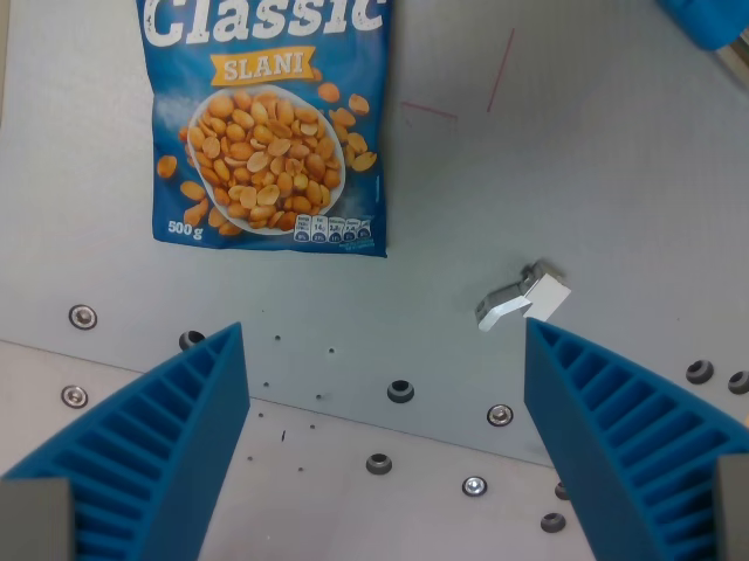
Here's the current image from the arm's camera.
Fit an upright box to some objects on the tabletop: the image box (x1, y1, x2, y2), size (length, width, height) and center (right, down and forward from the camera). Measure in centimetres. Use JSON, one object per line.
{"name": "small metal bracket", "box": [475, 261, 571, 332], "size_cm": [5.6, 2.9, 2.3], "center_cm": [9.0, 1.1, 43.6]}

